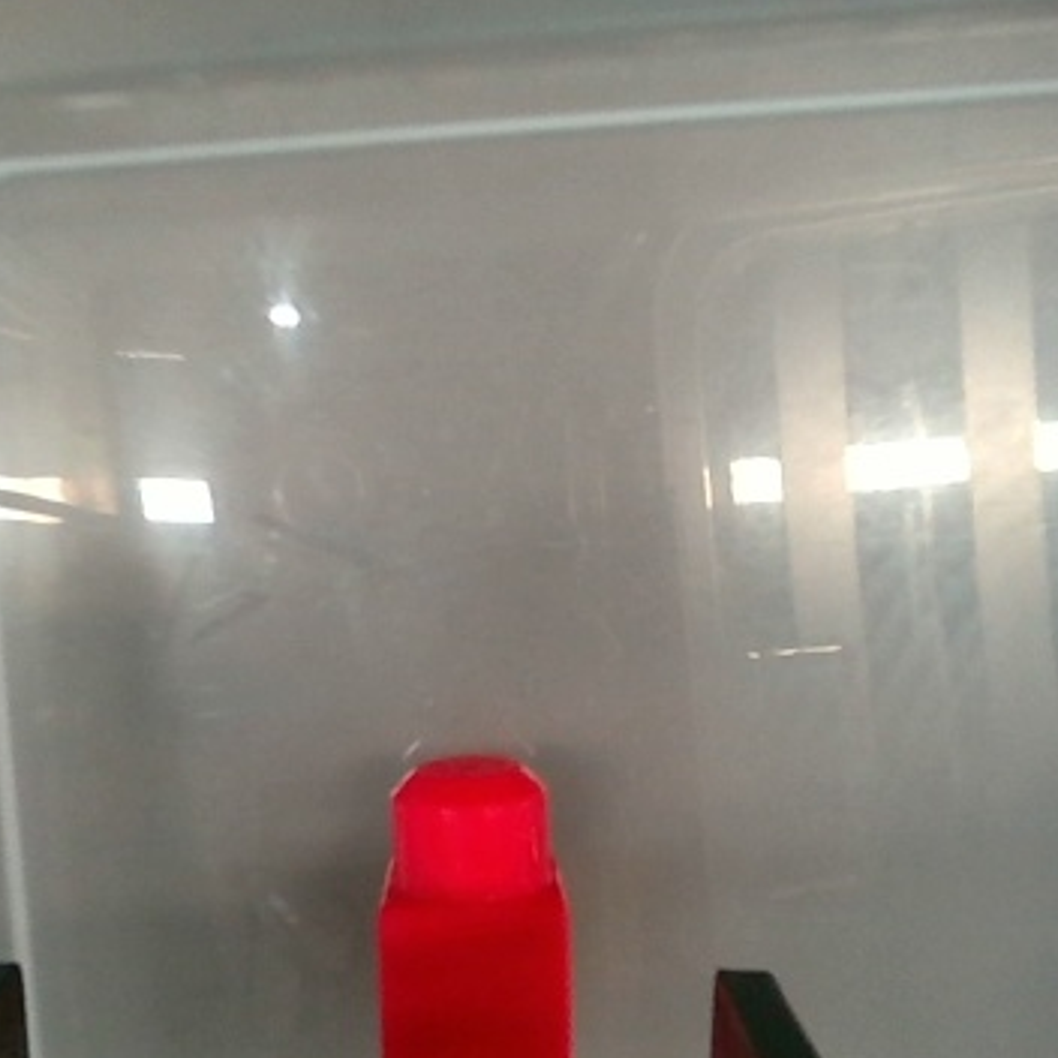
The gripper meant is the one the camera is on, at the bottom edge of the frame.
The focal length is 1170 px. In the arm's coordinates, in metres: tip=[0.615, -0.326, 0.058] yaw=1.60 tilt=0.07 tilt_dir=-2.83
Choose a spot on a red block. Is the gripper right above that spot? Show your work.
Red block: at (476, 957)
Spot straight below the gripper: (379, 992)
Offset right in the picture ≈ 0.015 m
Offset up in the picture ≈ 0.005 m
Picture right, in the arm's axes = (cos(yaw), sin(yaw)) = (cos(1.60), sin(1.60)) = (-0.029, 1.000)
Picture up, in the arm's axes = (-sin(yaw), cos(yaw)) = (-1.000, -0.029)
Move = offset right × picture right + offset up × picture up = 0.015 × (-0.029, 1.000) + 0.005 × (-1.000, -0.029) = (-0.005, 0.015) m
New position = tip + move = (0.615, -0.326) + (-0.005, 0.015) = (0.610, -0.311) m
Distance to move = √((-0.005)² + 0.015²) = 0.016 m
Lined up (within 0.02 m)? 0.016 < 0.02, so yes
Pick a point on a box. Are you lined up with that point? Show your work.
Box: at (226, 647)
Spot straight below the gripper: (379, 992)
Offset right in the picture ≈ -0.031 m
Offset up in the picture ≈ 0.052 m
Picture right, in the arm's axes = (cos(yaw), sin(yaw)) = (cos(1.60), sin(1.60)) = (-0.029, 1.000)
Picture up, in the arm's axes = (-sin(yaw), cos(yaw)) = (-1.000, -0.029)
Move = offset right × picture right + offset up × picture up = -0.031 × (-0.029, 1.000) + 0.052 × (-1.000, -0.029) = (-0.051, -0.033) m
New position = tip + move = (0.615, -0.326) + (-0.051, -0.033) = (0.564, -0.359) m
Distance to move = √((-0.051)² + (-0.033)²) = 0.061 m
Lined up (within 0.02 m)? 0.061 ≥ 0.02, so no
